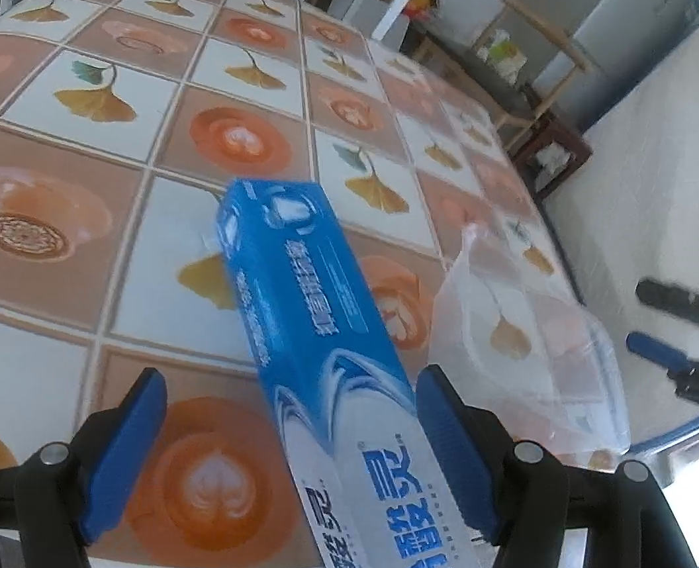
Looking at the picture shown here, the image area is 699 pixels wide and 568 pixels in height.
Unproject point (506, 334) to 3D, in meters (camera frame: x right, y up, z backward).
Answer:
(0.114, -0.037, -0.278)

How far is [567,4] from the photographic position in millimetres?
1496

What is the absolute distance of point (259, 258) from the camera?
0.154m

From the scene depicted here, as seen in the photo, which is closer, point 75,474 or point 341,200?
point 75,474

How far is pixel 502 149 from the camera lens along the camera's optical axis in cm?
52.9

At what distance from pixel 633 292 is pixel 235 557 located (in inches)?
69.93

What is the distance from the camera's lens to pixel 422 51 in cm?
121.0

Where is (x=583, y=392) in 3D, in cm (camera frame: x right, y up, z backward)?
(20.5, -9.3, -30.1)

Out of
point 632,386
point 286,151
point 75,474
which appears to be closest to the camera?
point 75,474

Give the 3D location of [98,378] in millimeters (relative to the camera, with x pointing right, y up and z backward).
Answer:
(-90, -36, -124)

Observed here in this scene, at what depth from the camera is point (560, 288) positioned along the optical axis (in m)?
0.377

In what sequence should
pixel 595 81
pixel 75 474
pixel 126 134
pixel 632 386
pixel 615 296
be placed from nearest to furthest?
pixel 75 474 < pixel 126 134 < pixel 632 386 < pixel 615 296 < pixel 595 81

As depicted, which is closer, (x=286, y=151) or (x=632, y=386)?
(x=286, y=151)

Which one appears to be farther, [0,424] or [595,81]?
[595,81]

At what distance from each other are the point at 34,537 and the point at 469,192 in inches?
15.57

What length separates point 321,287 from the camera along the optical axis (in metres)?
0.158

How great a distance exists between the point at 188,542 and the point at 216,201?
6.40 inches

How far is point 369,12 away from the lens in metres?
1.585

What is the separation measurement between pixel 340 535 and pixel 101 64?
0.301 metres

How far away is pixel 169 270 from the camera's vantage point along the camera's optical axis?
0.166 m

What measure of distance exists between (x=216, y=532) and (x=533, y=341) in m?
0.262

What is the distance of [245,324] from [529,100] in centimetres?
171.1

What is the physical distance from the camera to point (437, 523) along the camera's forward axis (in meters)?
0.122
